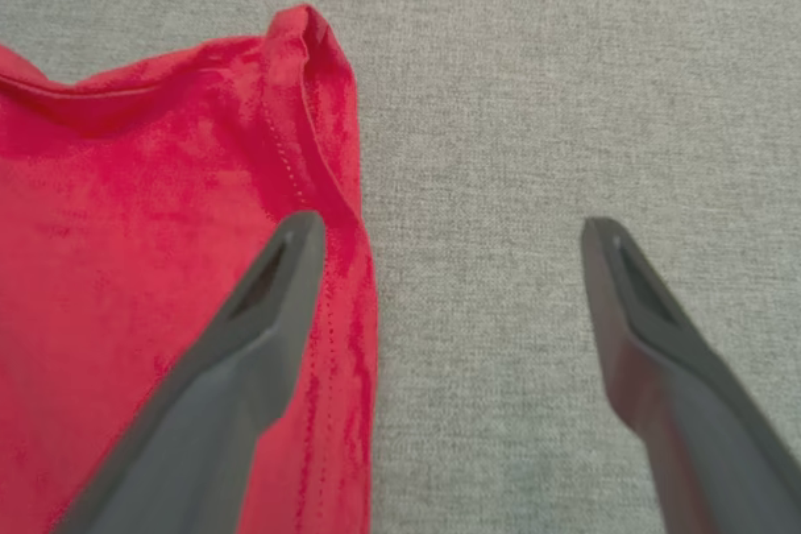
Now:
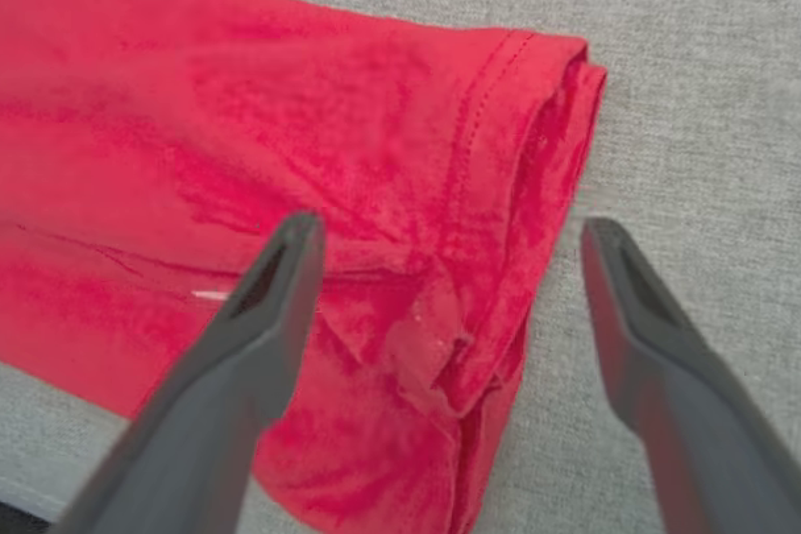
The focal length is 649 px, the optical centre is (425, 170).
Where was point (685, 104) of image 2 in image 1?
[490, 492]
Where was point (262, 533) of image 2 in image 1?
out of view
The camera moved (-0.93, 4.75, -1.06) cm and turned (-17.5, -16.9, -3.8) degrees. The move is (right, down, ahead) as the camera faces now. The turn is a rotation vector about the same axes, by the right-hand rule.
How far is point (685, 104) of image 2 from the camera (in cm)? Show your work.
Same point in image 1: (490, 492)
Lens distortion: small
Corrected for the turn = (490, 492) rotated by (17.5, 16.9, 3.8) degrees = (664, 293)
Parallax in y = 293 - 104 = 189 px
Pixels from centre = 293 - 170 = 123 px
Depth = (focal length · move down - pixels from centre · move ahead) / parallax = (649 · 4.75 - 123 · (-1.06)) / 189 = (3082.75 - (-130.38)) / 189 = 3213.13 / 189 = 17.0 cm
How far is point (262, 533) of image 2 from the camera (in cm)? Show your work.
Same point in image 1: out of view, so can't triangulate
Depth ≈ 18.5 cm
